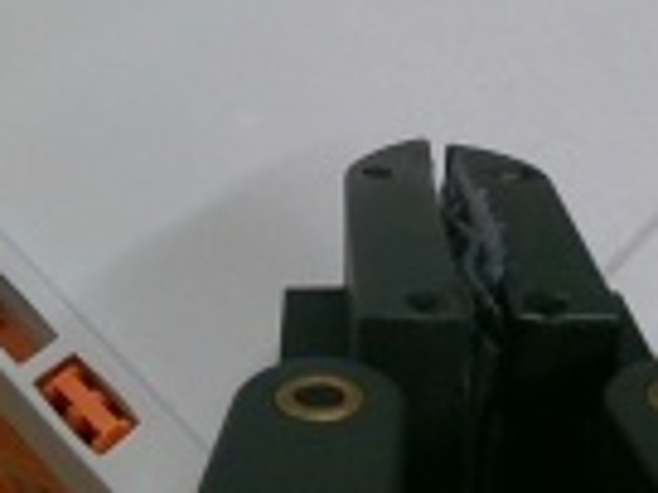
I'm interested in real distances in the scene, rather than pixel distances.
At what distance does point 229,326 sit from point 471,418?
0.088 ft

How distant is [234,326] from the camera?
0.315 feet

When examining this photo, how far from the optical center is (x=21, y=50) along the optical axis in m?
0.12

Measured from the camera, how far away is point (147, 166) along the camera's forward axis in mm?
116

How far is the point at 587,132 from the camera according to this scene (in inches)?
5.01

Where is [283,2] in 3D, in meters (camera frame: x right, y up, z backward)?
(-0.006, 0.031, -0.131)

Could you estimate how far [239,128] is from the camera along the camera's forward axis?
11.9 cm

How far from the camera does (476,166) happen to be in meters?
0.10

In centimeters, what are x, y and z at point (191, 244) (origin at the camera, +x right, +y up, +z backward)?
(-1.5, 0.0, -11.2)

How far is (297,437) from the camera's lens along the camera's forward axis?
0.07 metres

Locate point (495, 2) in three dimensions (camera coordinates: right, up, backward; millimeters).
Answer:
(22, 32, -136)

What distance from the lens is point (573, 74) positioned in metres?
0.13

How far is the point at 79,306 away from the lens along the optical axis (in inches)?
4.19
